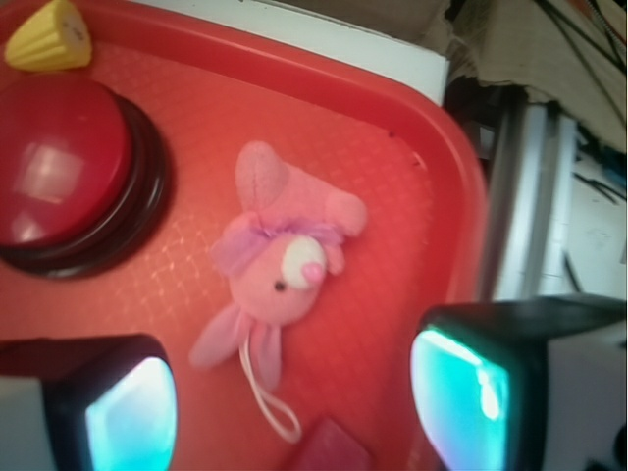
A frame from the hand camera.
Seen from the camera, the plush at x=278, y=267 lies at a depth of 11.4 cm.
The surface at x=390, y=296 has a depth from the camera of 14.5 cm.
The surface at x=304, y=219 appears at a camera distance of 12.4 cm.
